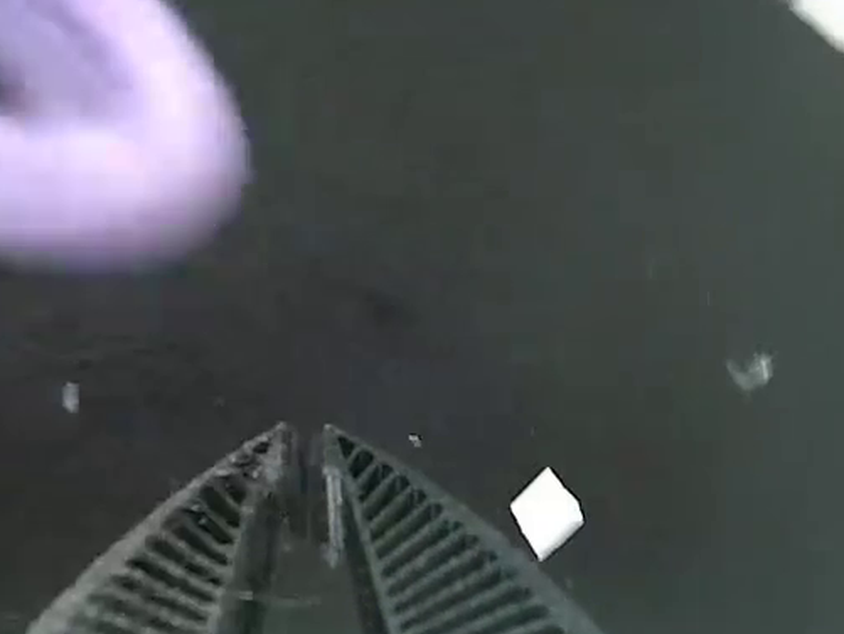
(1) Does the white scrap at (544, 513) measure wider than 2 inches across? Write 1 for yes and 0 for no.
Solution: 0
